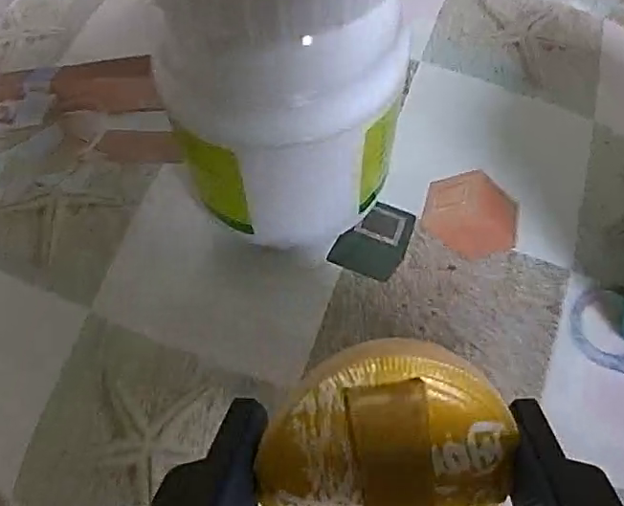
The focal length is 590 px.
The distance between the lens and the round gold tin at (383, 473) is 4.0 inches.
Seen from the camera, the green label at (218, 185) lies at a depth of 5.6 inches.
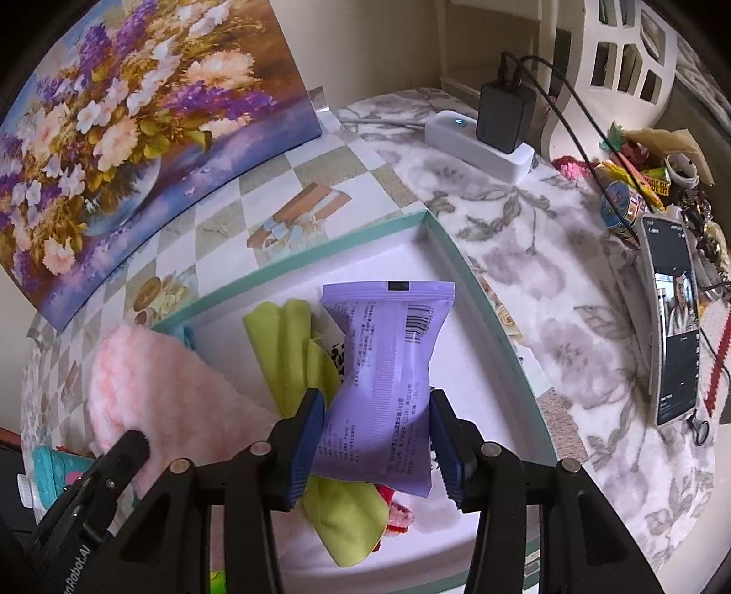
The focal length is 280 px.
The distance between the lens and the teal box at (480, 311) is 6.6 inches.
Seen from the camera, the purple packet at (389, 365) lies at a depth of 4.3 inches.
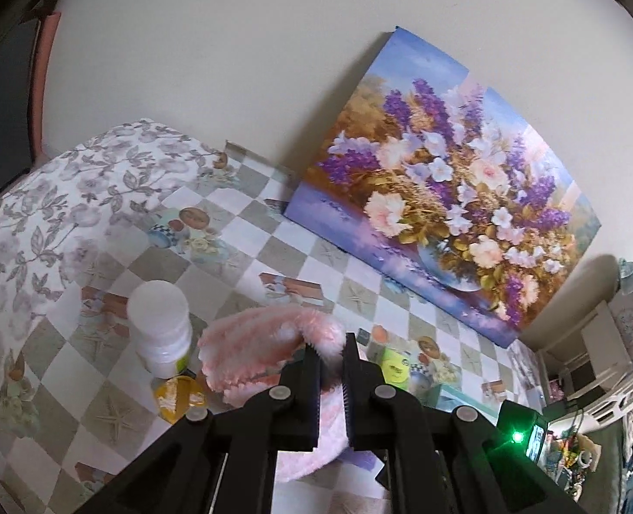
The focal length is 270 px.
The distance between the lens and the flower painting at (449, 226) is 16.6 inches.
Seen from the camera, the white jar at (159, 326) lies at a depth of 6.4 inches.
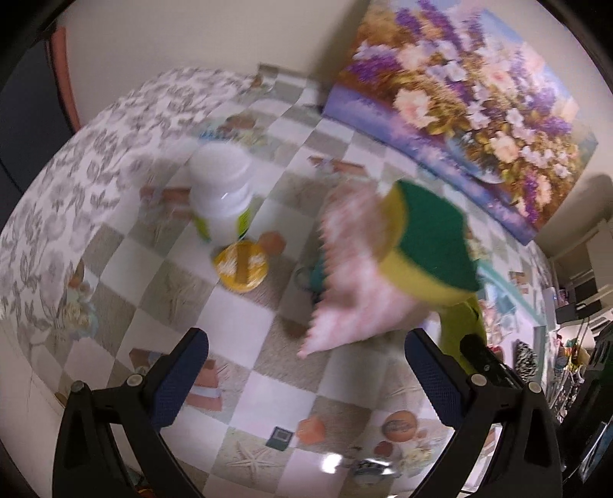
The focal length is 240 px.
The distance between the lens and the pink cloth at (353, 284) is 5.5 inches.
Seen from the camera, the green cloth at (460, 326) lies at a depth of 6.7 inches.
